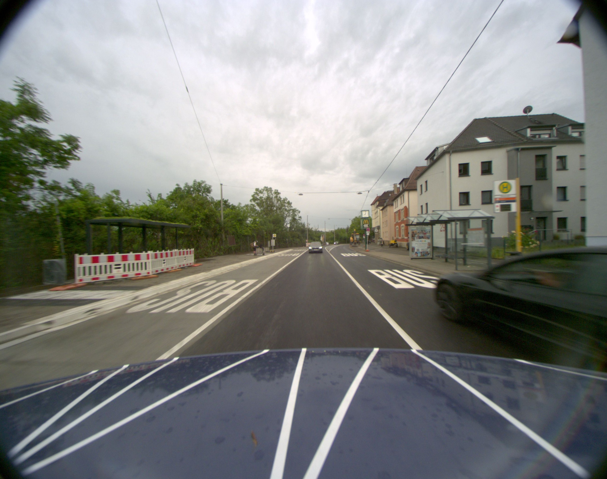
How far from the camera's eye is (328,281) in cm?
876

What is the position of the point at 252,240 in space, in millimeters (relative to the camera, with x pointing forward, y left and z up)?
(32637, 8070, 227)

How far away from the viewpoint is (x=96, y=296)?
21.1ft

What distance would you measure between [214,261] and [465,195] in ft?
80.0

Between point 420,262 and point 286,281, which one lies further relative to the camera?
point 420,262

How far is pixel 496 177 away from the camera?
20.2 m

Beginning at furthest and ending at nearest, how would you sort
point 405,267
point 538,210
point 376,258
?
1. point 538,210
2. point 376,258
3. point 405,267

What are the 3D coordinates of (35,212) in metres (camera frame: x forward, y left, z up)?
(9.11, 11.48, 1.25)

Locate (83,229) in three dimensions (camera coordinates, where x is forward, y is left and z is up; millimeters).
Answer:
(9733, 10089, 547)

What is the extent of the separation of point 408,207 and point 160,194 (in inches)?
1363

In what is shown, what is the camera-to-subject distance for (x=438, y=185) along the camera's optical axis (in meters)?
23.3

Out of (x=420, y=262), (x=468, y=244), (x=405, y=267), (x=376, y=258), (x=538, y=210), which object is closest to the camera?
(x=468, y=244)

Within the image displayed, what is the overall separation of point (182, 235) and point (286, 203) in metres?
39.6

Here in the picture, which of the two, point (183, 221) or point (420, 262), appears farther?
point (183, 221)

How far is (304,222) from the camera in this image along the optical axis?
69.7 metres

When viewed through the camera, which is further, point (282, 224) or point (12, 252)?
point (282, 224)

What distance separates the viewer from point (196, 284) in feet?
28.5

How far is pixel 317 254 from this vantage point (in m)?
25.2

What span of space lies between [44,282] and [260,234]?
29.1 meters

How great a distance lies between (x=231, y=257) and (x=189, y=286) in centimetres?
1360

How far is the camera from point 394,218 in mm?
51997

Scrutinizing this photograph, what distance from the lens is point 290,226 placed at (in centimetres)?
6257

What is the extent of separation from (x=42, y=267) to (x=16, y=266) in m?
0.75
